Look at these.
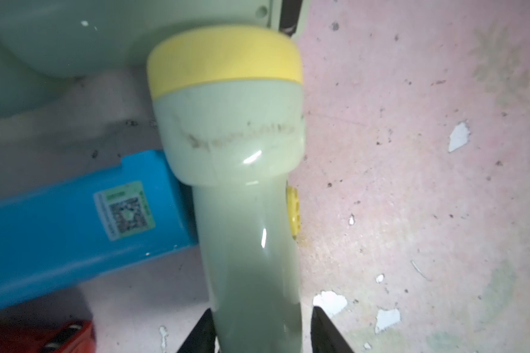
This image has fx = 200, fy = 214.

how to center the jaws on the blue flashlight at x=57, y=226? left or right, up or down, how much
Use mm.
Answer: Left: 65 millimetres; up: 50 millimetres.
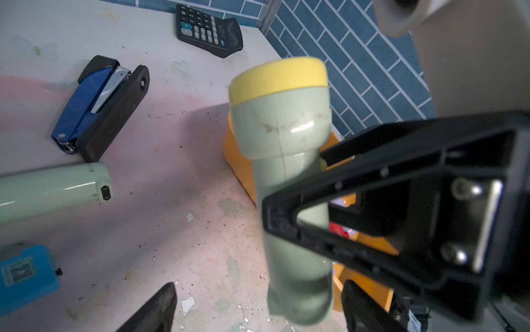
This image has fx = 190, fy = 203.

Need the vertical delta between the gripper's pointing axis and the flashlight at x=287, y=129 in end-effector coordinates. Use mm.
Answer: Up: 68 millimetres.
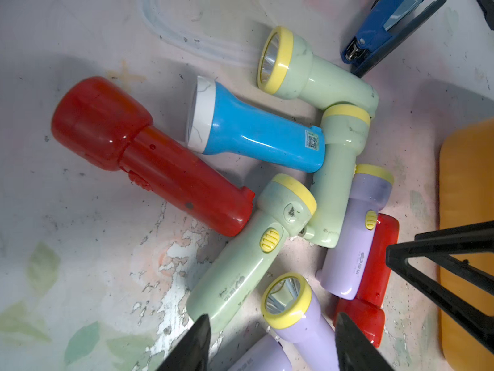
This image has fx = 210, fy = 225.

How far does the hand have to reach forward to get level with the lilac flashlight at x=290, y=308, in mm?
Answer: Approx. 45 millimetres.
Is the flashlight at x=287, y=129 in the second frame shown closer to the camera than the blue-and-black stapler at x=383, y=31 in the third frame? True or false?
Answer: True.
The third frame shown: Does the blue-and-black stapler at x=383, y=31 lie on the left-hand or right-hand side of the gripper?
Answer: Right.
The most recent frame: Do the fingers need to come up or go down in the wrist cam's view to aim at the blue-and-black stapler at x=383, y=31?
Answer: Up.
